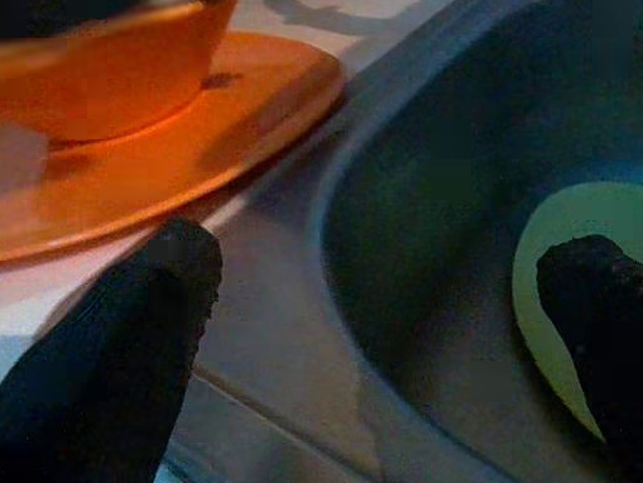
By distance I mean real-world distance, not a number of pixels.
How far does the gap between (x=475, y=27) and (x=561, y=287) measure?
24.1 cm

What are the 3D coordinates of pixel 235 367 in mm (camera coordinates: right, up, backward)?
(-22, -32, -132)

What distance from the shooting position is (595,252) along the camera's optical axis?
8.8 cm

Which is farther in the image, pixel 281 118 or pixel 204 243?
pixel 281 118

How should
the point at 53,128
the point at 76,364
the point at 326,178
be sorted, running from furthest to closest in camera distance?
1. the point at 53,128
2. the point at 326,178
3. the point at 76,364

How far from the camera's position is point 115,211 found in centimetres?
18.5

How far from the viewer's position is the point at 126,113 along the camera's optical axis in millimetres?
241

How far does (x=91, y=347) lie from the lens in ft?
0.216

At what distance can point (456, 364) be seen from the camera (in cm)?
29.7

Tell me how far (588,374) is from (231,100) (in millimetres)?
221

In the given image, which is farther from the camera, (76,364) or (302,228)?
(302,228)

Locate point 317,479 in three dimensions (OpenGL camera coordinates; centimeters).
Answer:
(-0.1, -4.9, -10.6)

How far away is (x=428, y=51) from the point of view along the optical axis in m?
0.270

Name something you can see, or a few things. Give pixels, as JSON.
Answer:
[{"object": "orange bowl", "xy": [99, 62]}]

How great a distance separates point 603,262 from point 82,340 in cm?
8.2

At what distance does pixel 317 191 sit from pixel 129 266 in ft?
0.393

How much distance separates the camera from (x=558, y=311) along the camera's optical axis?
3.73 inches

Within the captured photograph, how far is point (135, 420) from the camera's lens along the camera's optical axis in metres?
0.071
